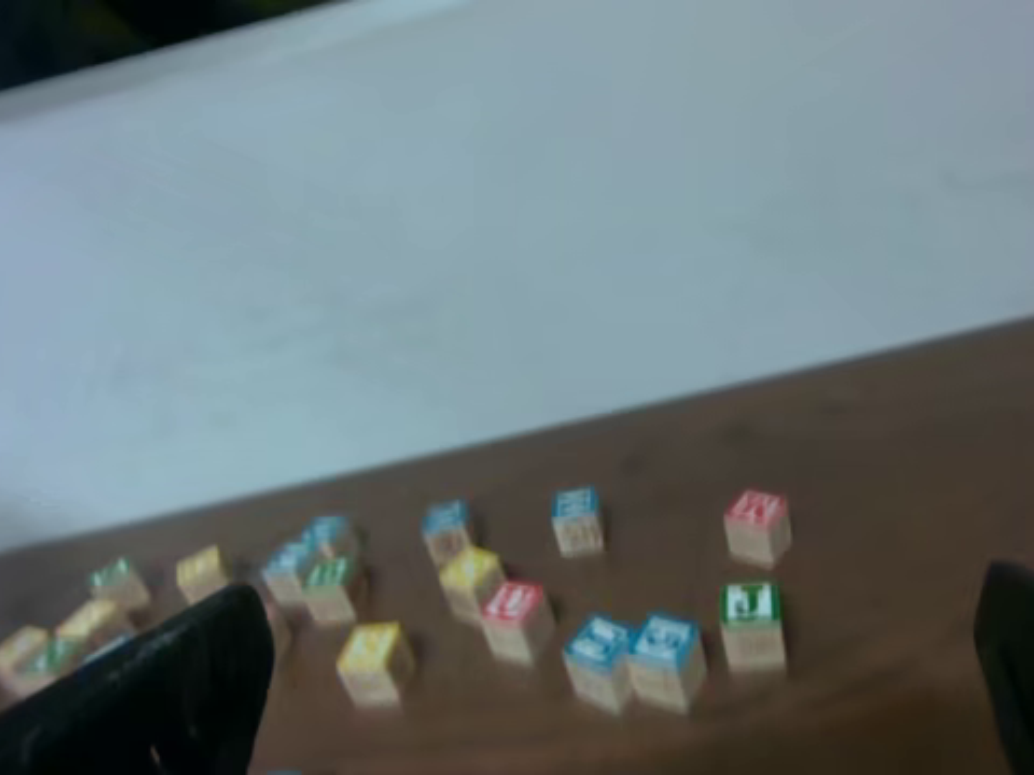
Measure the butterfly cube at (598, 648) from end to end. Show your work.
Actual size ≈ 4.5 cm
Opposite edges: (598, 616), (598, 707)
Apparent size = 707 − 616 = 91 px
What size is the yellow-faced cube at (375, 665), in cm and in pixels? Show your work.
Actual size ≈ 4.5 cm
Opposite edges: (371, 624), (379, 705)
Apparent size = √((379 − 371)² + (705 − 624)²) = 81 px
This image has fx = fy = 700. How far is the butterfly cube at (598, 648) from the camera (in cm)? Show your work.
Distance = focal length × actual size / apparent size = 700 × 4.5 / 91 = 34.6 cm
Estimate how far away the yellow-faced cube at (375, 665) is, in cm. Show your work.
Distance = focal length × actual size / apparent size = 700 × 4.5 / 81 = 38.9 cm
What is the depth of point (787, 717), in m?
0.333
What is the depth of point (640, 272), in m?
0.597
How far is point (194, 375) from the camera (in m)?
0.614
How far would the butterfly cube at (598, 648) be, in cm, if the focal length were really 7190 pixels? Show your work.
Distance = focal length × actual size / apparent size = 7190 × 4.5 / 91 = 355.5 cm
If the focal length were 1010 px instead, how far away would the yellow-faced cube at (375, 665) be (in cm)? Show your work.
Distance = focal length × actual size / apparent size = 1010 × 4.5 / 81 = 56.1 cm
